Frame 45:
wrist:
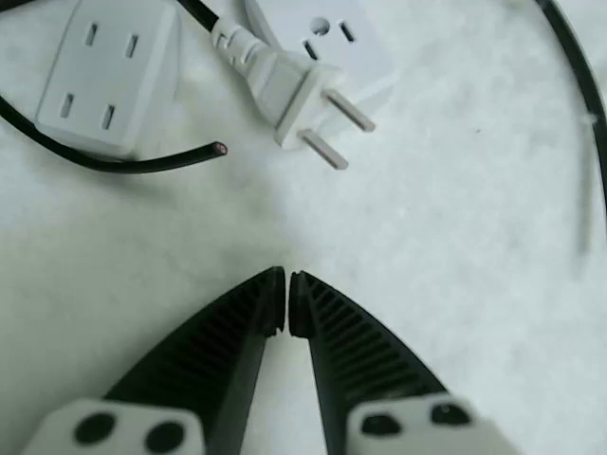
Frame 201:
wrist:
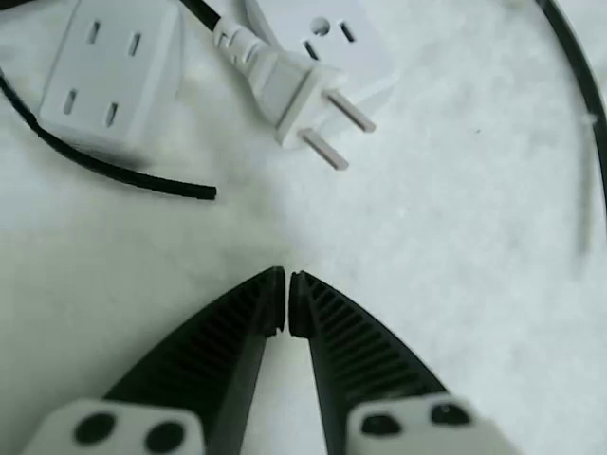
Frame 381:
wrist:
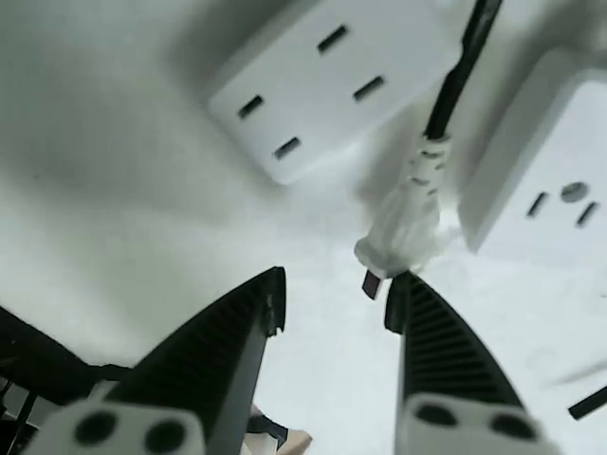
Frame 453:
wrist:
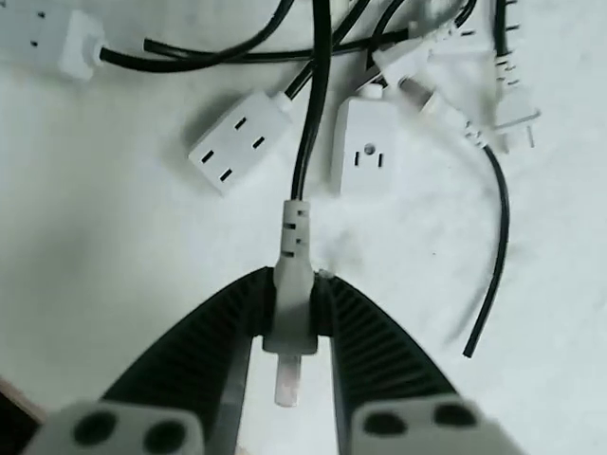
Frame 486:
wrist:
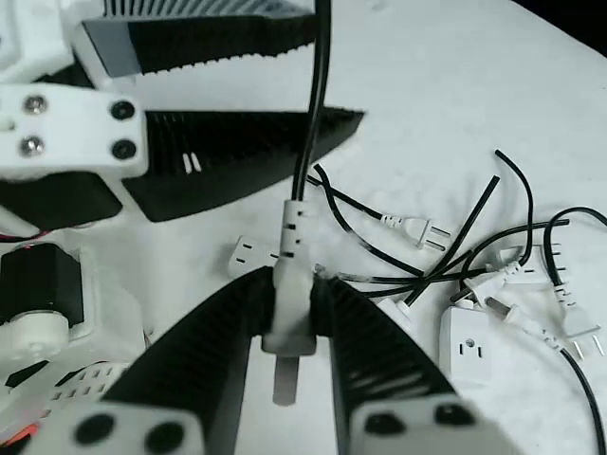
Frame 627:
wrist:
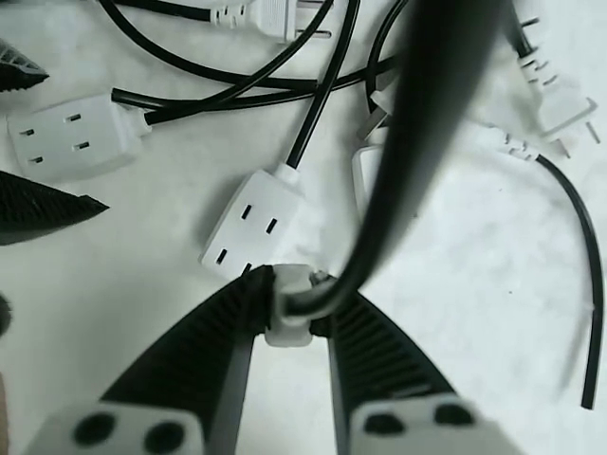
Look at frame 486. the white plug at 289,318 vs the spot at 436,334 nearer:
The white plug at 289,318
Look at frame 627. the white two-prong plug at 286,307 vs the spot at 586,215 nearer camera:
The white two-prong plug at 286,307
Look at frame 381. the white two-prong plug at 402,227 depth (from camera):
11.5 cm
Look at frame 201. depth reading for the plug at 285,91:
12.2 cm
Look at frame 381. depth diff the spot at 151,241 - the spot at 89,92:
3.3 cm
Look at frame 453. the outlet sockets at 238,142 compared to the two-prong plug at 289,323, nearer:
The two-prong plug
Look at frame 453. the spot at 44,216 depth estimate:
20.9 cm
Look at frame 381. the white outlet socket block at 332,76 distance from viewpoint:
8.7 cm
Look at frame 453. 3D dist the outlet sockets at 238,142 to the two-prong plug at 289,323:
10.7 cm
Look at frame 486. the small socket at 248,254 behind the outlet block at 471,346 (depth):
4.3 cm
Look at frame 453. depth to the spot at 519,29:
20.6 cm
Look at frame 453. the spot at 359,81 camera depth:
21.1 cm
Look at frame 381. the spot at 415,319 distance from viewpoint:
10.4 cm
